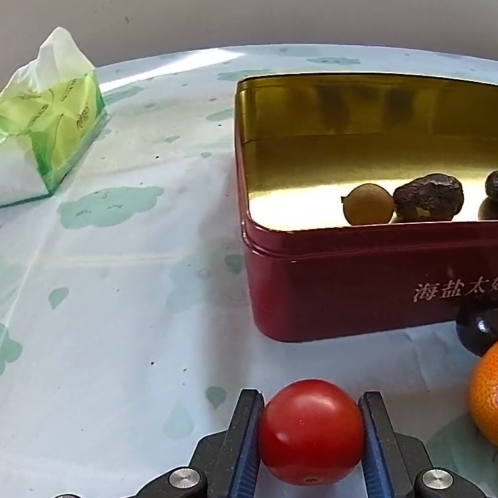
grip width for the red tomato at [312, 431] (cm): 2.9
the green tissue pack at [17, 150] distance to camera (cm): 20.2
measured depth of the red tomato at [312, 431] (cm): 10.0
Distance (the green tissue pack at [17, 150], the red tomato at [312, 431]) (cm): 25.5
